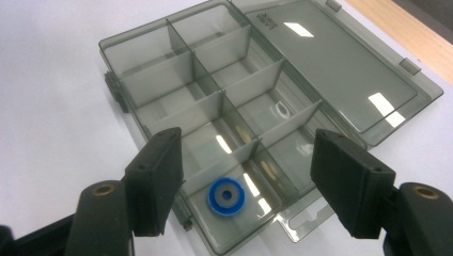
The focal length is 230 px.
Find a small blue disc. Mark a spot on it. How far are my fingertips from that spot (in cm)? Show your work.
Where the fingertips would meet: at (244, 141), depth: about 11.2 cm
Small blue disc: at (227, 193), depth: about 18.1 cm
Ahead = object depth - fingertip depth = 18.1 - 11.2 = 6.9 cm
Right of the fingertips: about -0.8 cm
Down from the fingertips: about 4.5 cm
Distance = sqrt(ahead^2 + right^2 + down^2) = sqrt(6.9^2 + (-0.8)^2 + 4.5^2) = 8.3 cm
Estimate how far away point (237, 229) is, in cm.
17.5
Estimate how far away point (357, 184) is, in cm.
7.2
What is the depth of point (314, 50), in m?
0.259
